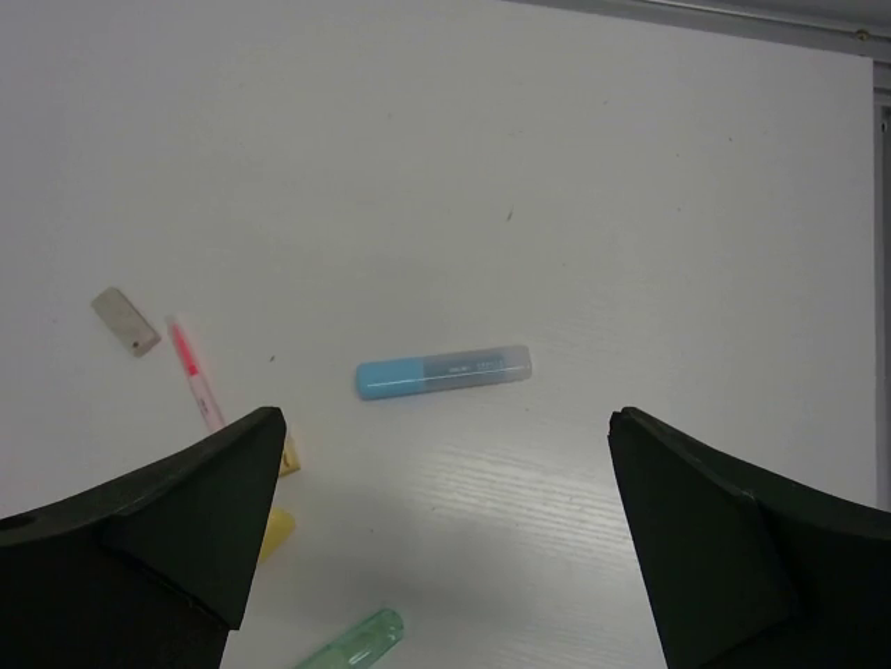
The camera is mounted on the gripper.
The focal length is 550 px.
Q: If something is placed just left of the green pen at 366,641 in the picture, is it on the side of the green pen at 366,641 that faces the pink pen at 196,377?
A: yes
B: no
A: A
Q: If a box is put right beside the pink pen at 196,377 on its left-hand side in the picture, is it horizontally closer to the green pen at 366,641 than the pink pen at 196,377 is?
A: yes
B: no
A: B
